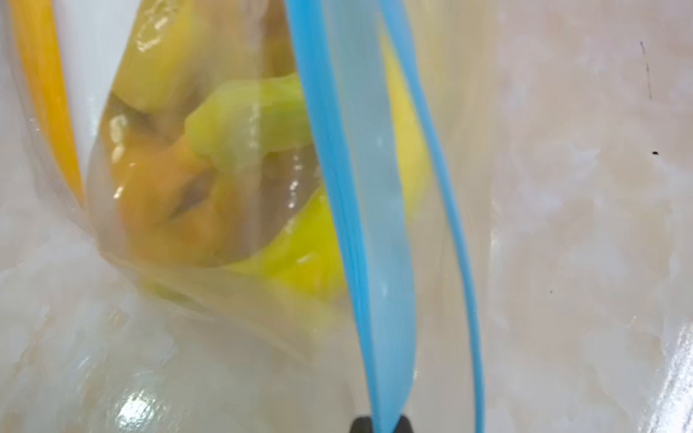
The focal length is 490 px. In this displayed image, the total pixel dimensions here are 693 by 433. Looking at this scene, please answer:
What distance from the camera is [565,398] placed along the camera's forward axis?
0.199 m

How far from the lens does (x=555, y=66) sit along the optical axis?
23.3cm

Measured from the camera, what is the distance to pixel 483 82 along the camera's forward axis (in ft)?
0.782

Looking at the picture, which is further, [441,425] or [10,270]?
[10,270]

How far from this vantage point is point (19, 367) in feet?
0.824

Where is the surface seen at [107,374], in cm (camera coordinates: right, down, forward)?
(-10.7, 6.6, 24.1)

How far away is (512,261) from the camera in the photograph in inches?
8.48

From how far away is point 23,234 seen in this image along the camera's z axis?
0.887ft

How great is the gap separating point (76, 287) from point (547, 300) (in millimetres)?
222

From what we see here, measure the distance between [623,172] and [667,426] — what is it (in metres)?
0.097

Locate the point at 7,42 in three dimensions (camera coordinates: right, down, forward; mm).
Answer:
(-207, -102, 309)

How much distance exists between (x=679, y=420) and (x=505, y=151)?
12.1 centimetres

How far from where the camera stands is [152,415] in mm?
232

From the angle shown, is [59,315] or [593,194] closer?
[593,194]

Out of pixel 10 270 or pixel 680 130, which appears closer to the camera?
pixel 680 130

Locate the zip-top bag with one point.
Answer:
(344, 35)

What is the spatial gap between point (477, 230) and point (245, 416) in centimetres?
12.5

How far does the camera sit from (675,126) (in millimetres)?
214
